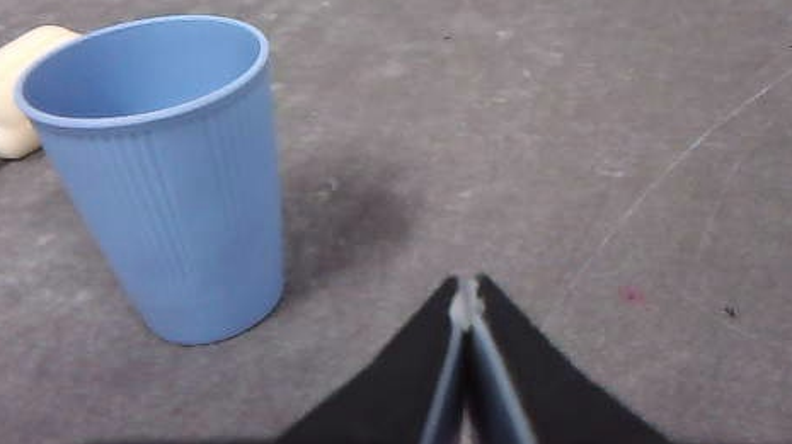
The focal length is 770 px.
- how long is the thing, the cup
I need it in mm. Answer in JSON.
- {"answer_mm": 124}
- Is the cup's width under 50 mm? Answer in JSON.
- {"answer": false}
